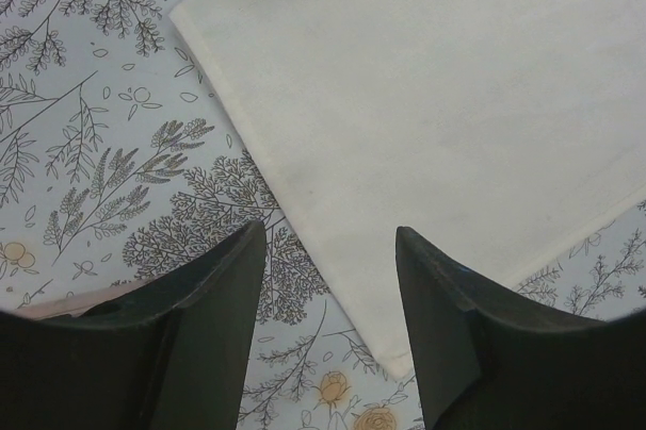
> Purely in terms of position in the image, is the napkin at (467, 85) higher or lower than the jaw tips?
higher
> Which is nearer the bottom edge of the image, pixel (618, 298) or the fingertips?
pixel (618, 298)
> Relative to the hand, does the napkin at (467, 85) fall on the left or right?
right
